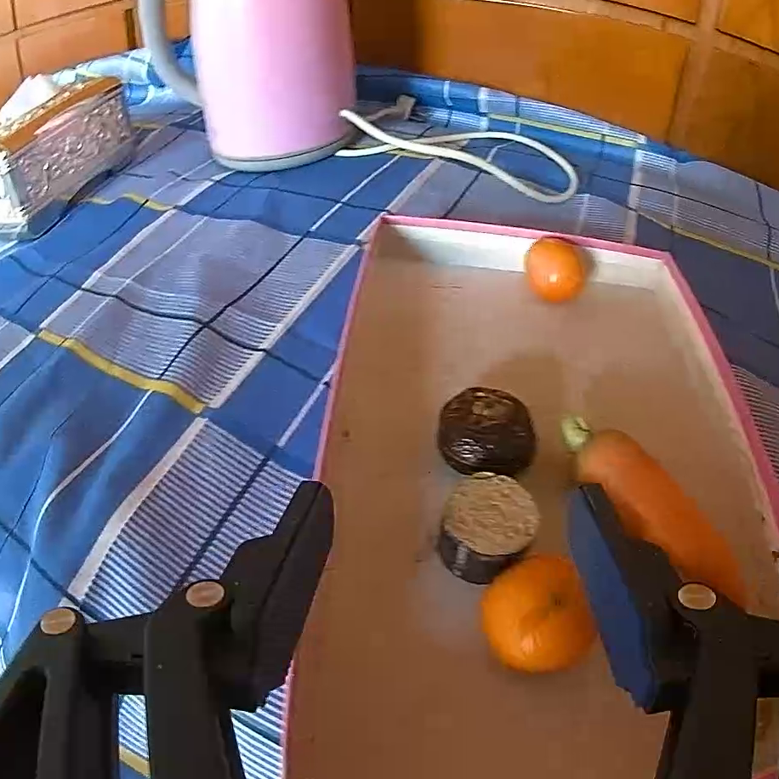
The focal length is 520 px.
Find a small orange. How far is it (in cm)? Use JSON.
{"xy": [554, 266], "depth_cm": 29.6}
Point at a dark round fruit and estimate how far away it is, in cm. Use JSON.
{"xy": [483, 423], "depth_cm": 21.2}
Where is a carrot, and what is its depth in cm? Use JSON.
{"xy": [657, 512], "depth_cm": 18.7}
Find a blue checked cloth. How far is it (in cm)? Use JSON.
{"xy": [76, 412], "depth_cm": 22.1}
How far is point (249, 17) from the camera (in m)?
0.34
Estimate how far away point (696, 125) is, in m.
0.48
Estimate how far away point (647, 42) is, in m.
0.44
